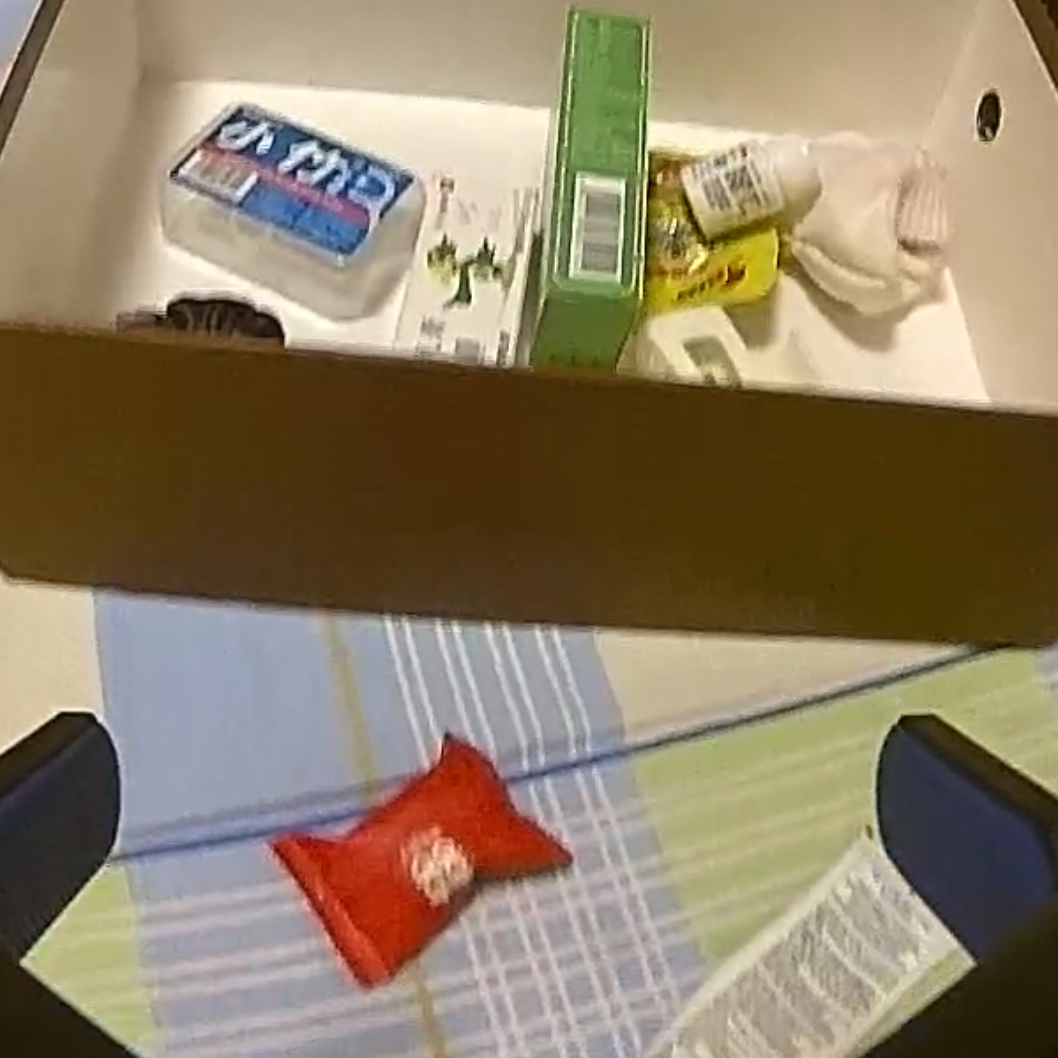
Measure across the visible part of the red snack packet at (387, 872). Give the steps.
Real span ≈ 6.0 cm
Edges: (318, 916), (508, 796)
Span in pixels = √((508 − 318)² + (916 − 796)²) = 225 px
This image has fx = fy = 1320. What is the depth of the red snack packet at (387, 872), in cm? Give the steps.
Distance from the camera = focal length × real span ÷ span in pixels = 1320 × 6.0 ÷ 225 = 35.2 cm
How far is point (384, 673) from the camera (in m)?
0.376
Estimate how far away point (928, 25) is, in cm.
49.5
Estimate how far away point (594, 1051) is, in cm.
31.5
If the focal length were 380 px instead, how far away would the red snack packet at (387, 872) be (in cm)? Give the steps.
Distance from the camera = focal length × real span ÷ span in pixels = 380 × 6.0 ÷ 225 = 10.1 cm
